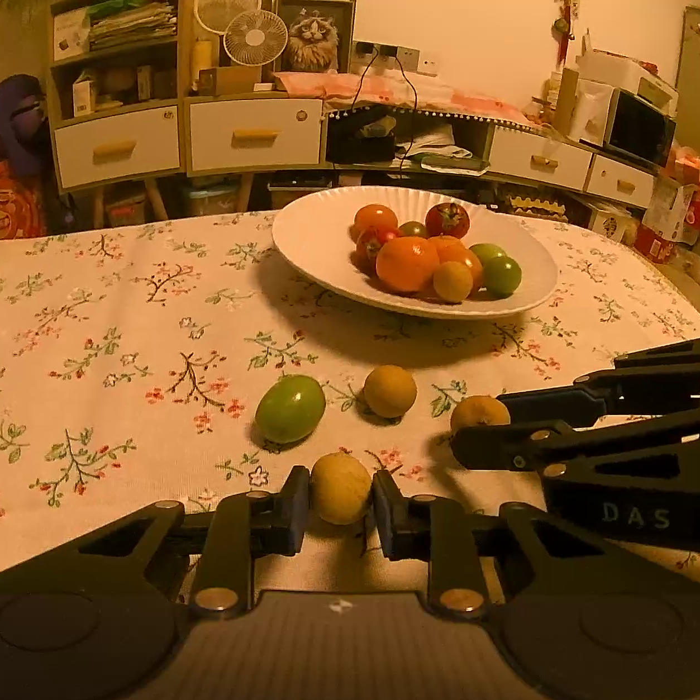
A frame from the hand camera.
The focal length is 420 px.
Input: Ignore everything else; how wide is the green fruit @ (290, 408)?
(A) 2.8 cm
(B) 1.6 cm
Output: (A)
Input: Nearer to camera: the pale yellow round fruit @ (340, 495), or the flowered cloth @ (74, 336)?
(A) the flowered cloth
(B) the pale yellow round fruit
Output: (B)
